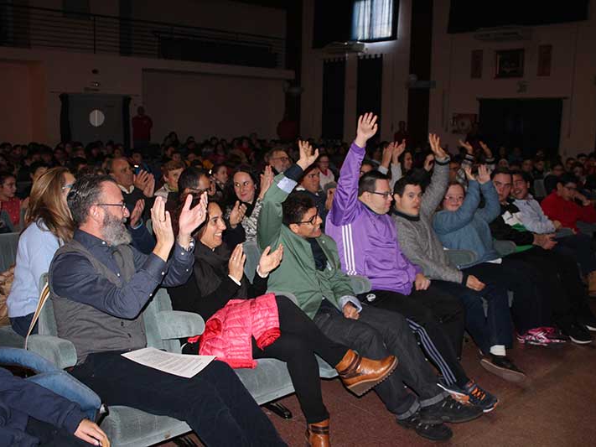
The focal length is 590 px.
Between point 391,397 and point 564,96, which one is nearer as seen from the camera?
point 391,397

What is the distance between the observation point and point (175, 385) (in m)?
2.43

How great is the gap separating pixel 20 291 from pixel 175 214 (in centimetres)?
87

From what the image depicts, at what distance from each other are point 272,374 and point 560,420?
69.8 inches

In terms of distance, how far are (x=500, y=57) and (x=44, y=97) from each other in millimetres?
10799

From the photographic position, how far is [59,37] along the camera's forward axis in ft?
48.1

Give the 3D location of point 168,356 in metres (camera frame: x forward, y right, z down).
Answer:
(2.62, -0.57, 0.59)

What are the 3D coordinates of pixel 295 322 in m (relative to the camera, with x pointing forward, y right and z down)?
(3.06, -0.01, 0.51)

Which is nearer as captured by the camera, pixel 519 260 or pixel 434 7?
pixel 519 260

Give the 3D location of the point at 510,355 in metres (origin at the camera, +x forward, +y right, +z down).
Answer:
(4.44, 1.59, 0.98)

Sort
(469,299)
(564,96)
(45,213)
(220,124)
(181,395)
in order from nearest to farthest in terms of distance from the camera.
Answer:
(181,395) → (45,213) → (469,299) → (564,96) → (220,124)

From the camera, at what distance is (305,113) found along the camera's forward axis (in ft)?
62.1

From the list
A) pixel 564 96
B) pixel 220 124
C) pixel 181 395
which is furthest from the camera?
pixel 220 124

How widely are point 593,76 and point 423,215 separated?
10674 mm

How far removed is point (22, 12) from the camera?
14.1 meters

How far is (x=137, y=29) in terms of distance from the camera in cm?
1623

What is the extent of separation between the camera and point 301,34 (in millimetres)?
18751

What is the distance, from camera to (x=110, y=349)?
2598 mm

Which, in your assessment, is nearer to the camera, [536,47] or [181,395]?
[181,395]

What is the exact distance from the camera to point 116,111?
48.8 ft

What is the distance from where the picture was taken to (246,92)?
18633 mm

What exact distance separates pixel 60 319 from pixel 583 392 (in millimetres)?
3199

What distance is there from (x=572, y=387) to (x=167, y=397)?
281cm
